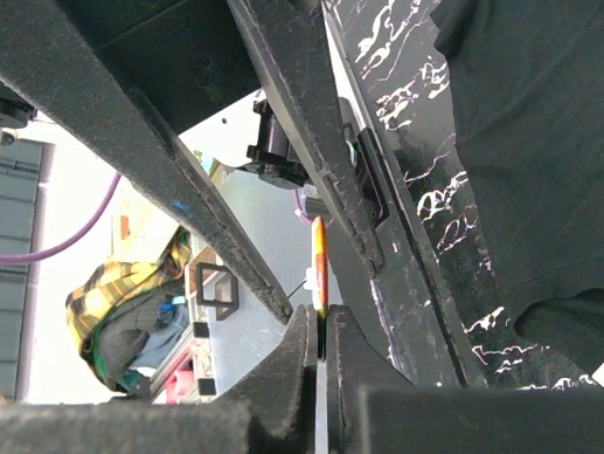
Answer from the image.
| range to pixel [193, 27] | 13 centimeters. |
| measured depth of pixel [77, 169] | 277 centimeters. |
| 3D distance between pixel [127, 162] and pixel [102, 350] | 116 centimeters. |
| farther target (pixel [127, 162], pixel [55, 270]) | Pixel [55, 270]. |
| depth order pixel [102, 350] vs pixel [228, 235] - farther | Pixel [102, 350]. |
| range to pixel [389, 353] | 51 centimeters. |
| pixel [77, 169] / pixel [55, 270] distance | 64 centimeters. |
